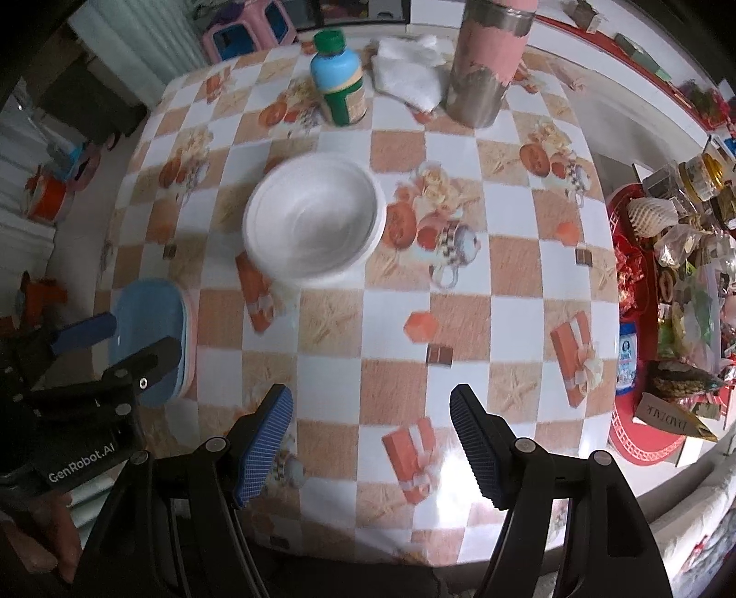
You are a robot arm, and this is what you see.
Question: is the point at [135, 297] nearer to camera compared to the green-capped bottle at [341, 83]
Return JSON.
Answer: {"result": false}

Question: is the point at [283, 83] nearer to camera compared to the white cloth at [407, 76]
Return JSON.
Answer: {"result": false}

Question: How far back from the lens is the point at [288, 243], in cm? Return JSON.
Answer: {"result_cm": 27.0}

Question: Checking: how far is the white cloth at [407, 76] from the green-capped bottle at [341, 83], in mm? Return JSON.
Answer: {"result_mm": 107}

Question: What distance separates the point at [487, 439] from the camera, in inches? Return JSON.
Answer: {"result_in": 3.2}

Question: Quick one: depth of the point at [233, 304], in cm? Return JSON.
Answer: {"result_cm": 27.9}

